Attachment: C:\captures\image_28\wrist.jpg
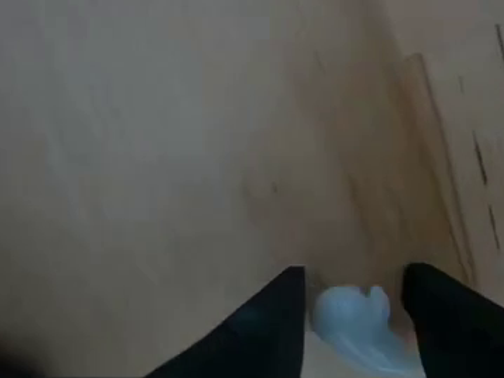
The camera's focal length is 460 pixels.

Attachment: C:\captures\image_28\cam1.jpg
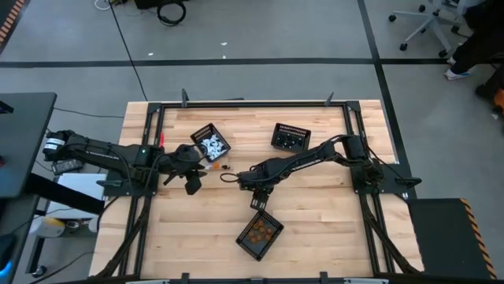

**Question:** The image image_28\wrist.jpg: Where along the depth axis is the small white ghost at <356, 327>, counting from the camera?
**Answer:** 0.093 m

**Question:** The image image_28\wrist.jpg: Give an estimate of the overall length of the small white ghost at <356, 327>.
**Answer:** 0.026 m

